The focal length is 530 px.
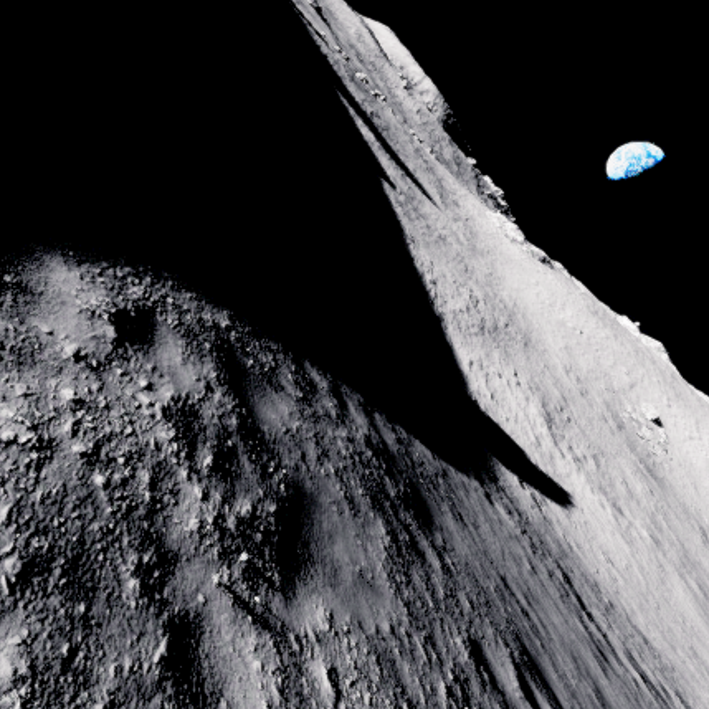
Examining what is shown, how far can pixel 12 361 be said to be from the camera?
2754mm

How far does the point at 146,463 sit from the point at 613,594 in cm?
2596

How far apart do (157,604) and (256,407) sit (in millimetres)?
2364

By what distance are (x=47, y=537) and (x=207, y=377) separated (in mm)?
2133

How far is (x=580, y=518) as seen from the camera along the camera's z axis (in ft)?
99.1

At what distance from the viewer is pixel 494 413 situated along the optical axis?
32571 millimetres

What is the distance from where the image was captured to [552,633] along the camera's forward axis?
1004 cm

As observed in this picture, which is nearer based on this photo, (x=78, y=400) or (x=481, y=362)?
(x=78, y=400)

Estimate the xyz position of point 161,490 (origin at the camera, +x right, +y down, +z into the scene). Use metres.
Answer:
(-1.12, 0.78, 3.08)

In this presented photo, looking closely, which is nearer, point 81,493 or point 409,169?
point 81,493

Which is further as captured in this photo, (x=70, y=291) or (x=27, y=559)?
(x=70, y=291)

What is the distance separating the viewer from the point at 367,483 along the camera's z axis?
247 inches

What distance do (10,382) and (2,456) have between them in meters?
0.46

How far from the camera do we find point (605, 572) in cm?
2536

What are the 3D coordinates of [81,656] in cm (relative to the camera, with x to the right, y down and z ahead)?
(-108, 119, 214)

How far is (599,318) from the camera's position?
78.0m

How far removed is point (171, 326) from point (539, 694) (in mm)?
6035

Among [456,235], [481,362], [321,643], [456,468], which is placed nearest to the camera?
[321,643]

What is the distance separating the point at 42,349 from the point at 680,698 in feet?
74.4

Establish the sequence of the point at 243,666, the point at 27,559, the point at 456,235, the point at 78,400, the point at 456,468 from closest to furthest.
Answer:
the point at 27,559 < the point at 243,666 < the point at 78,400 < the point at 456,468 < the point at 456,235

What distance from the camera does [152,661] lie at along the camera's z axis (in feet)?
7.82

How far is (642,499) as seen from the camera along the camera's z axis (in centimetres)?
4141

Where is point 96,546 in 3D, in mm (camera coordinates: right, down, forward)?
(-1205, 890, 2494)
